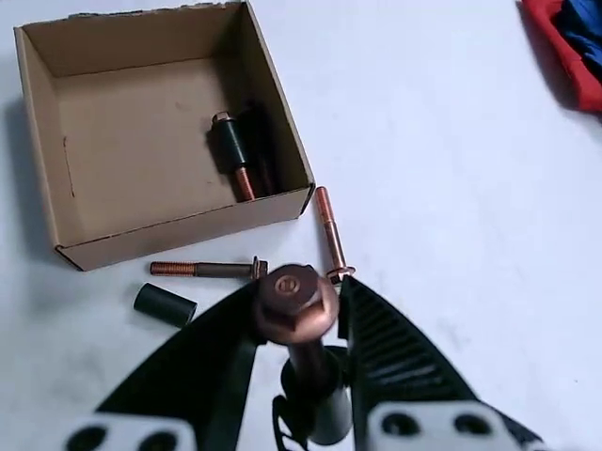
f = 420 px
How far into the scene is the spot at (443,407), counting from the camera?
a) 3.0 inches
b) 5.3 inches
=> a
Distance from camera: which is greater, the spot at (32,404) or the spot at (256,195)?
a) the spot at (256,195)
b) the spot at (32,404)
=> a
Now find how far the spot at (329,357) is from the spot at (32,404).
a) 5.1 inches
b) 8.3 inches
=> b
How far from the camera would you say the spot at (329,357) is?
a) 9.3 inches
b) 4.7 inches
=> b
